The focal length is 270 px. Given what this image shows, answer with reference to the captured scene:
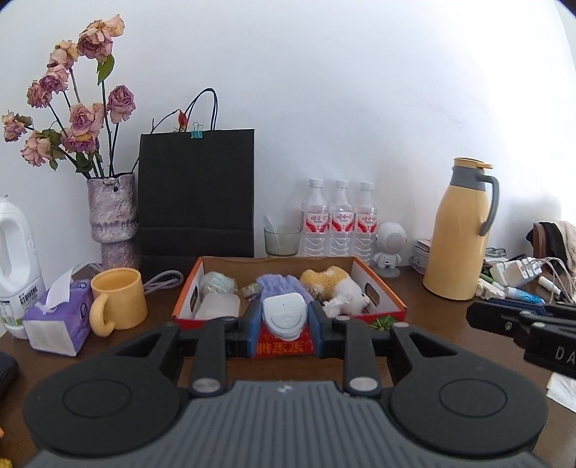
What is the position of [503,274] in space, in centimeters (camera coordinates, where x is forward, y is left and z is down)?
(53.9, -58.1, 8.9)

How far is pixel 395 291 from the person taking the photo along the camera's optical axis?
570mm

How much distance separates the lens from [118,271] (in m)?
0.432

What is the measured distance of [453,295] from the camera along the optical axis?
515 mm

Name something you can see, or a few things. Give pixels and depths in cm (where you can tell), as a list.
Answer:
- pale translucent tub (220, 306): 41.1 cm
- tissue pack (58, 317)
- orange-and-red cardboard box (382, 288): 44.4 cm
- yellow mug (118, 300): 36.4 cm

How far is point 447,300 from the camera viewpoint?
0.517 meters

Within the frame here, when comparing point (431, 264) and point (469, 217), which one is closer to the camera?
point (469, 217)

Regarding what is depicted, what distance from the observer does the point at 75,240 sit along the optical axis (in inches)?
24.22

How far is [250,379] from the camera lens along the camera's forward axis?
1.032 ft

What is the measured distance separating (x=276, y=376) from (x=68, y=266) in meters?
0.740

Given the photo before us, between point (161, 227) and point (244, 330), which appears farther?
point (161, 227)

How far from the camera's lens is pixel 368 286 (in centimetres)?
49.9

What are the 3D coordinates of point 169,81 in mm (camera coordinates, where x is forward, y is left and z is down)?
(534, 286, -394)

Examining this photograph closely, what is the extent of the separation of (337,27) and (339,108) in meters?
0.239

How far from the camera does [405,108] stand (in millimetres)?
607

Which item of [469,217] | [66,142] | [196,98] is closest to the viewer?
[66,142]

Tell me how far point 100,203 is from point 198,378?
58.8 cm

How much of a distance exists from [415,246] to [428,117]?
369mm
